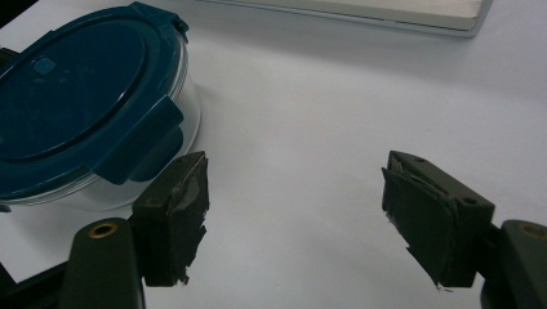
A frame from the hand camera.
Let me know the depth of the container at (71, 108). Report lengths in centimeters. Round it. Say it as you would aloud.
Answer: Fifteen centimetres
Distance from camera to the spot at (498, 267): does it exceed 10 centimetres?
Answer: No
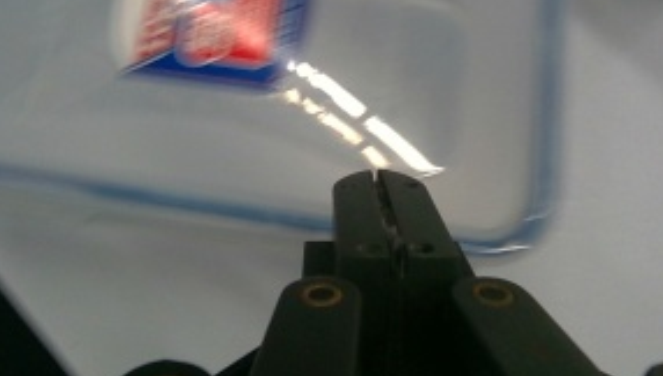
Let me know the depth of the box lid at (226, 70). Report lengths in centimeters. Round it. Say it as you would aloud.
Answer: Twenty-two centimetres
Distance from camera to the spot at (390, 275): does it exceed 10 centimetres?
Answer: No
